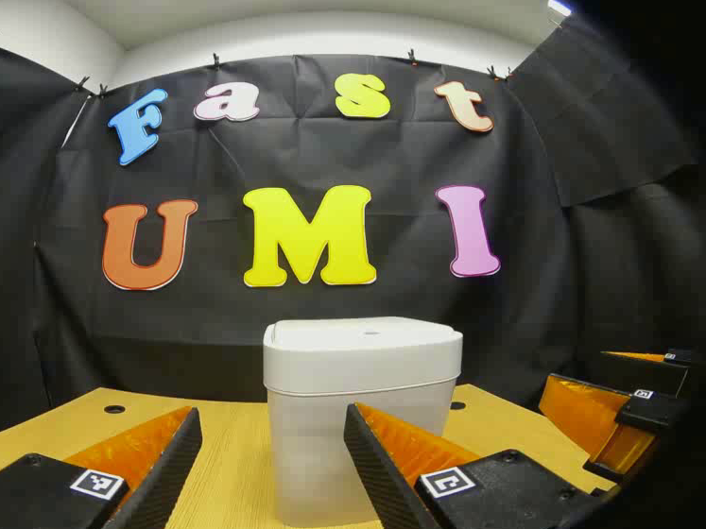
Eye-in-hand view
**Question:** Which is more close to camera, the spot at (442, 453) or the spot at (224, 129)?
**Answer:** the spot at (442, 453)

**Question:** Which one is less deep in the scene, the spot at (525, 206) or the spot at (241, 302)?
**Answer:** the spot at (241, 302)

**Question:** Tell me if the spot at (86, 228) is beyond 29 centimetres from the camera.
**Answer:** yes

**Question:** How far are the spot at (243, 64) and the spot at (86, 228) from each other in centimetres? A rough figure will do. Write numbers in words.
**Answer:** eighty-three centimetres

